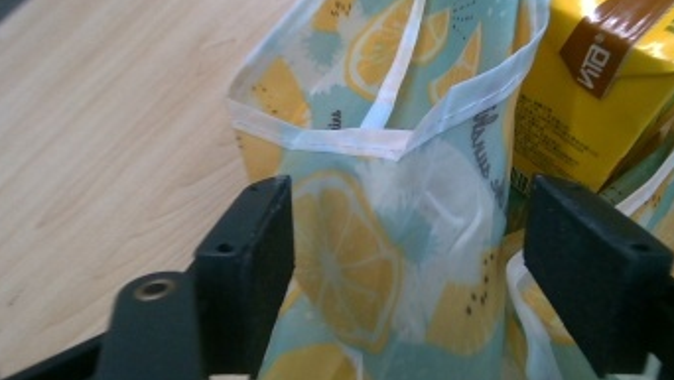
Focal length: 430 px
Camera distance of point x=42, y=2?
13 in

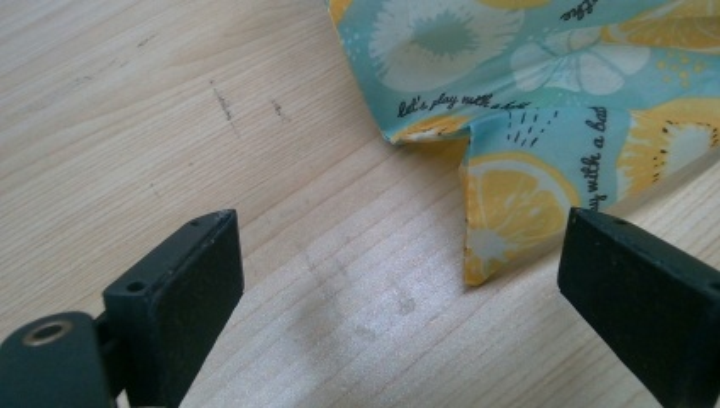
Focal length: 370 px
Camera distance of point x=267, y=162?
6 in

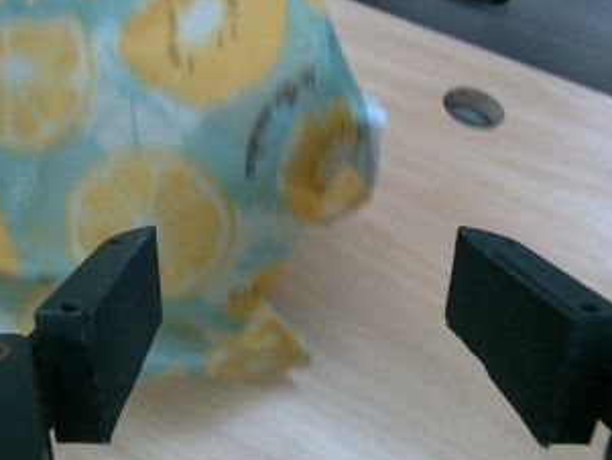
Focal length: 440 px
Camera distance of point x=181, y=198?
7 in

